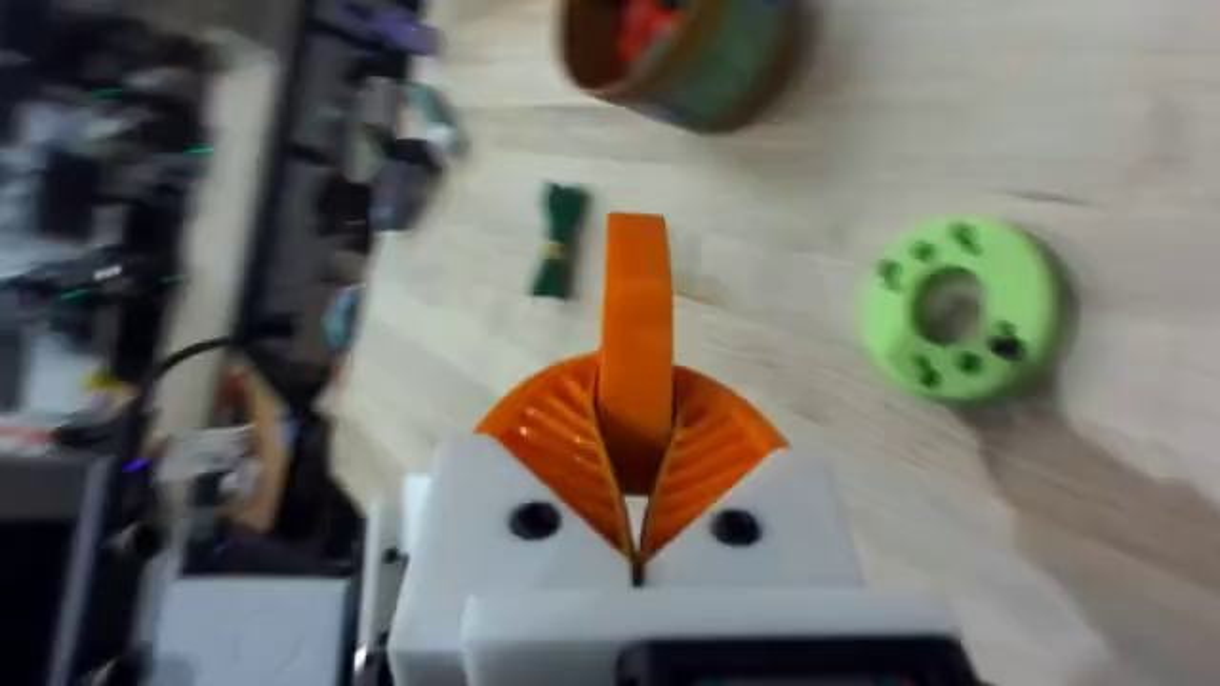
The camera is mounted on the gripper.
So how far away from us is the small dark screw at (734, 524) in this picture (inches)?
approx. 4.8 inches
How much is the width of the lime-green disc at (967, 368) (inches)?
approx. 3.4 inches
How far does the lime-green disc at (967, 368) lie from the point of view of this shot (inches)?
approx. 12.6 inches
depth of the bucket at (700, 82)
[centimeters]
approx. 41.6 centimeters
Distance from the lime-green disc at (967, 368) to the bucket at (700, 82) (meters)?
approx. 0.221 meters
